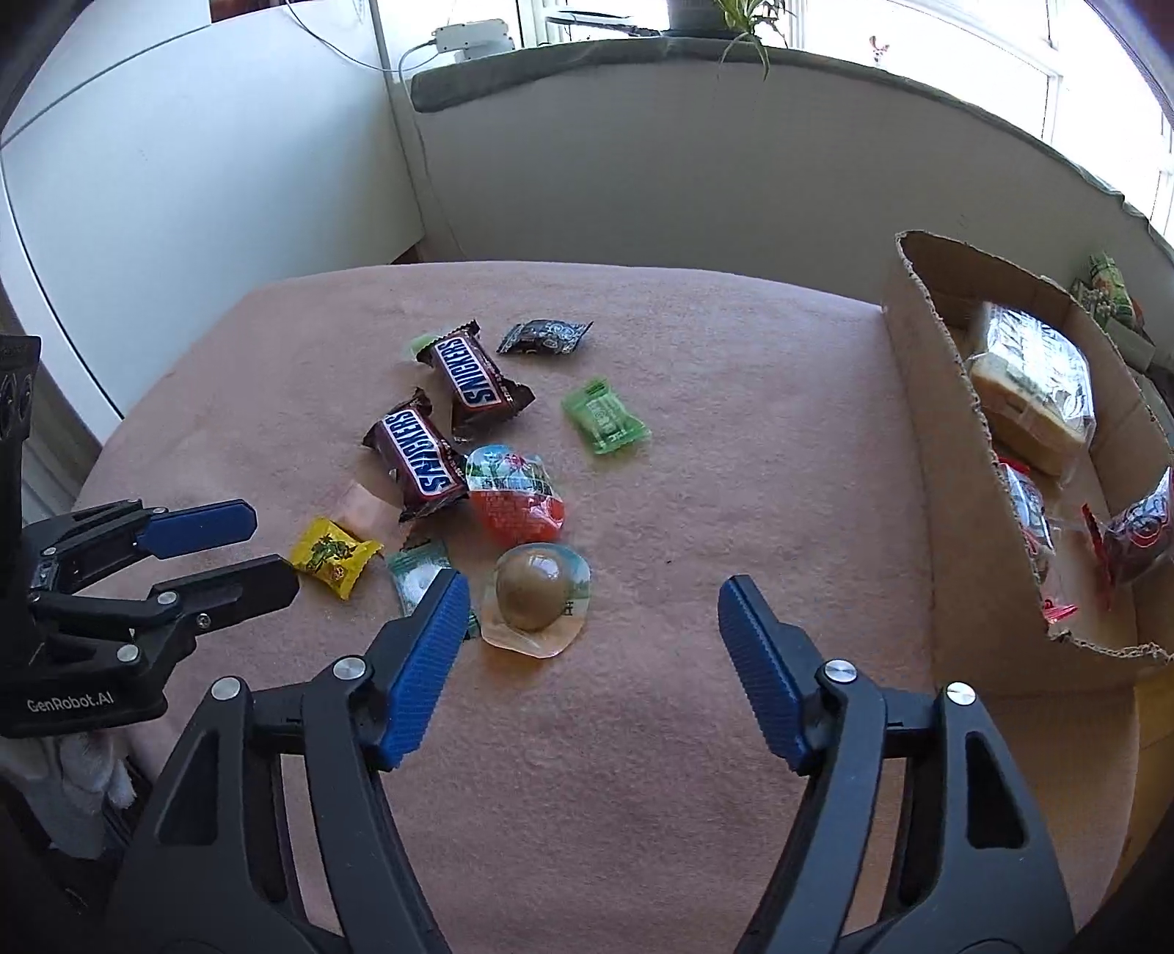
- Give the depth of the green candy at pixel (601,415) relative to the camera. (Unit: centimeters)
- I'd say 20.1 centimeters.
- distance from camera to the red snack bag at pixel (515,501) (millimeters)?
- 165 millimeters from the camera.
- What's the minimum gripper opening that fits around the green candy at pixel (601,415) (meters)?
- 0.022 meters wide.
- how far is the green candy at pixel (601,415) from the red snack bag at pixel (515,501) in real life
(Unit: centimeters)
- Roughly 6.0 centimeters.
